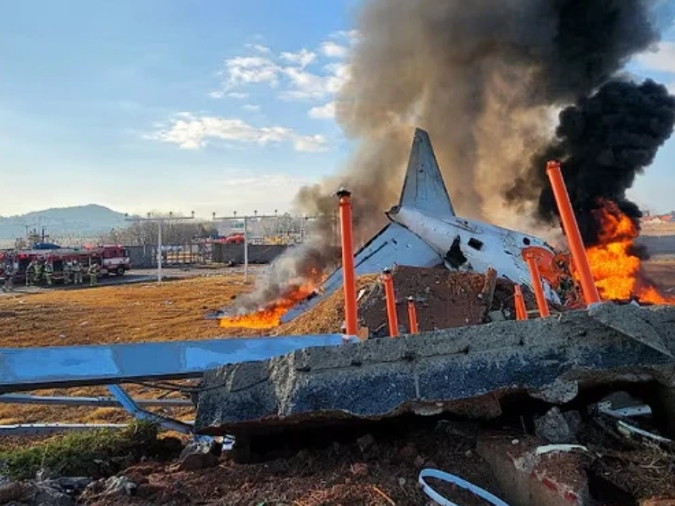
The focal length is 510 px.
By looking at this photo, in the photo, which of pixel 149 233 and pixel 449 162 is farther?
pixel 149 233

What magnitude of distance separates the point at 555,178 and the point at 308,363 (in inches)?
84.9

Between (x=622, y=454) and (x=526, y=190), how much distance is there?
18.7 m

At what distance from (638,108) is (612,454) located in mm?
17599

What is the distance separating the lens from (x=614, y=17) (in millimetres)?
17767

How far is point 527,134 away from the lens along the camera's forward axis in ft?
65.8

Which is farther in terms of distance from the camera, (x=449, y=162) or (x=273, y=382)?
(x=449, y=162)

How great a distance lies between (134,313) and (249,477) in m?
16.3

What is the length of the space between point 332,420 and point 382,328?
6077 millimetres

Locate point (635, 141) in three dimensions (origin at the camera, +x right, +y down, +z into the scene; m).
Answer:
(9.77, -3.65, 16.86)

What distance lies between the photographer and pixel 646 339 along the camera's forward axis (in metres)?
2.84

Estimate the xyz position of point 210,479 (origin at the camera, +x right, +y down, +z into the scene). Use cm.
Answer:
(-75, 134, 301)

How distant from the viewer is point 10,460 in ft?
13.3

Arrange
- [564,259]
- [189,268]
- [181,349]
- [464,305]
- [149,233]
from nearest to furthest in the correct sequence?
[181,349], [464,305], [564,259], [189,268], [149,233]

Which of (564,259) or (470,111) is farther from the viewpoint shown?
(470,111)

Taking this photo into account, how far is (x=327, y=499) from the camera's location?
2.55 m

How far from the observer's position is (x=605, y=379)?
9.58 feet

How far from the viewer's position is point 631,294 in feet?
51.6

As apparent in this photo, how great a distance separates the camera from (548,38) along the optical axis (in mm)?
17852

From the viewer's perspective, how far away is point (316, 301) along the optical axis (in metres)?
12.1

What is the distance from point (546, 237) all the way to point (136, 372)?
19.4 meters

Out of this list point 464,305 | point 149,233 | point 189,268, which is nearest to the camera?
point 464,305

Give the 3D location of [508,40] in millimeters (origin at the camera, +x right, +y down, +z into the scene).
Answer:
(6015, -7480, 18074)
